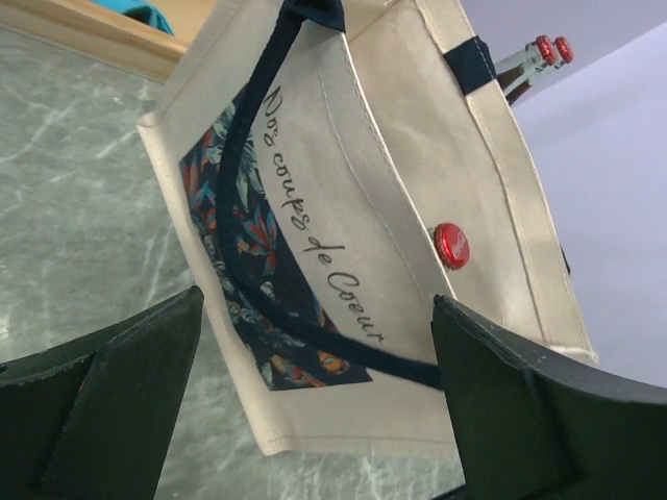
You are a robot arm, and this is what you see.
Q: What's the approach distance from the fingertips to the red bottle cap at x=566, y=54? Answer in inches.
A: About 13.3 inches.
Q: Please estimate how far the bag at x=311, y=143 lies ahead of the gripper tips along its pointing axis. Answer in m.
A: 0.106 metres from the fingertips.
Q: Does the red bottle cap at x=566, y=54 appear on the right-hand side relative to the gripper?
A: yep
